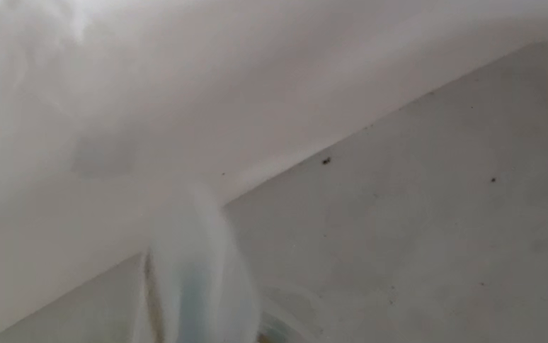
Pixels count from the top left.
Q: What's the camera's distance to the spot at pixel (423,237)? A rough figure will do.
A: Approximately 21 cm
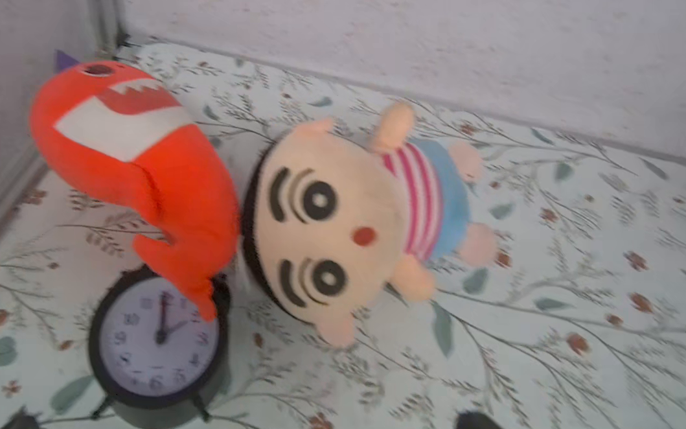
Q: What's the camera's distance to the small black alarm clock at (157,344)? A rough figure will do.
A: Approximately 24 cm
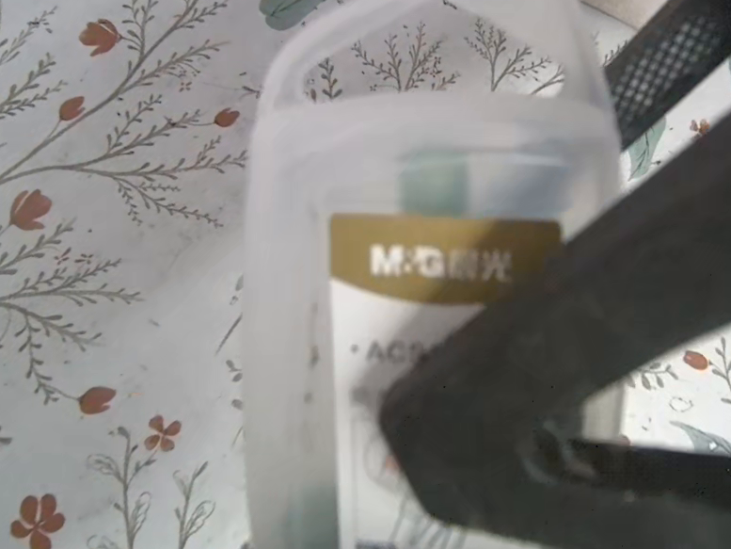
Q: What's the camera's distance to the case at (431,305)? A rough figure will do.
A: Approximately 8 cm
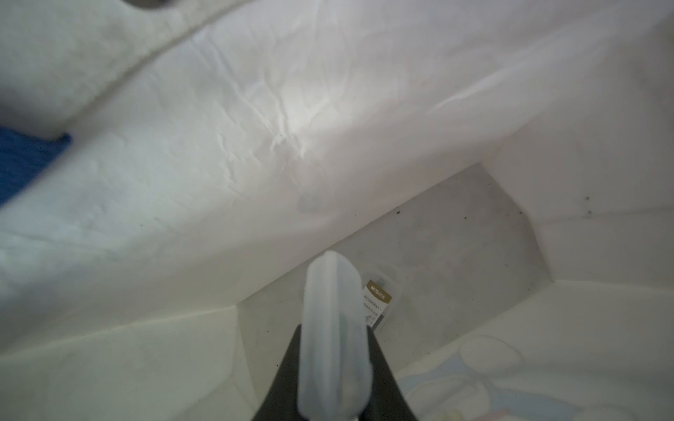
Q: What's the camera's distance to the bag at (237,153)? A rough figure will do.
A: Approximately 11 cm
